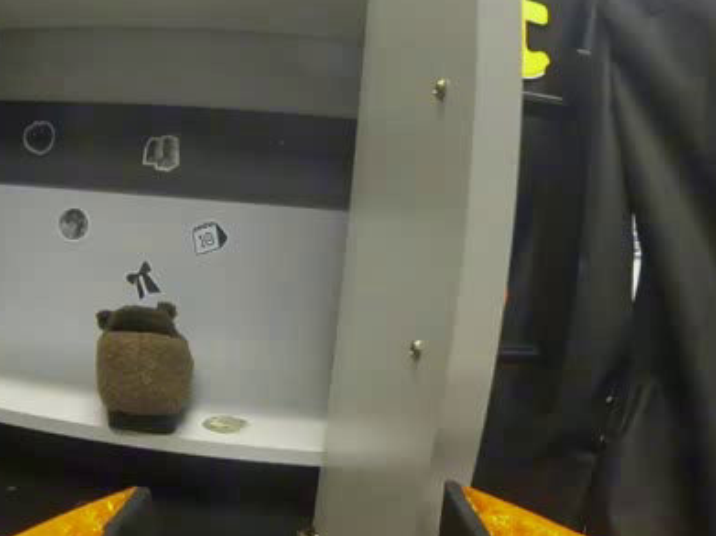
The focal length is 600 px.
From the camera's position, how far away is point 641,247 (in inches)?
40.83

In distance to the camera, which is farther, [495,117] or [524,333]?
[524,333]

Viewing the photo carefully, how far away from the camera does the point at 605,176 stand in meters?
1.09

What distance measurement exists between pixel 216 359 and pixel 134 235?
0.20 meters

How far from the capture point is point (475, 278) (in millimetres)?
165

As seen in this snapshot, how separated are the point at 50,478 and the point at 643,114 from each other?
47.26 inches

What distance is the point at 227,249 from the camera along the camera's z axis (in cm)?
68.8

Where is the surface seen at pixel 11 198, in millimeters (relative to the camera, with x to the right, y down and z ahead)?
(-438, -99, 644)

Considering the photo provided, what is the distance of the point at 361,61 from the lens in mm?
686

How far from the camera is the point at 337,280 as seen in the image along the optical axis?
0.71 m

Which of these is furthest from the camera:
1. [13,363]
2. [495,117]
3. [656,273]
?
[656,273]

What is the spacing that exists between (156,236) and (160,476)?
1.093 feet

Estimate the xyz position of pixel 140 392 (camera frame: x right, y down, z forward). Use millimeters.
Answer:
(-160, 107, 404)

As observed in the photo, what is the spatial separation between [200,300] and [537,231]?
2.296 ft

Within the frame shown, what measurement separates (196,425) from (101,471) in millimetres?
284

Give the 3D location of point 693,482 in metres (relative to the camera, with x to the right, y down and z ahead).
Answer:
(0.581, 0.414, 0.818)

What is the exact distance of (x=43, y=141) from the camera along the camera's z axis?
0.65 m

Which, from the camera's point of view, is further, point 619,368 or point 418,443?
point 619,368

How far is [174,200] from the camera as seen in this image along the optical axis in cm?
67.5

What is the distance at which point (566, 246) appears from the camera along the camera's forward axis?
1.10 m

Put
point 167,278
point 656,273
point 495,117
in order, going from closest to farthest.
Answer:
1. point 495,117
2. point 167,278
3. point 656,273

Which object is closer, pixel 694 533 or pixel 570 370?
pixel 694 533

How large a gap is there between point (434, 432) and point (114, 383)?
1.029 feet
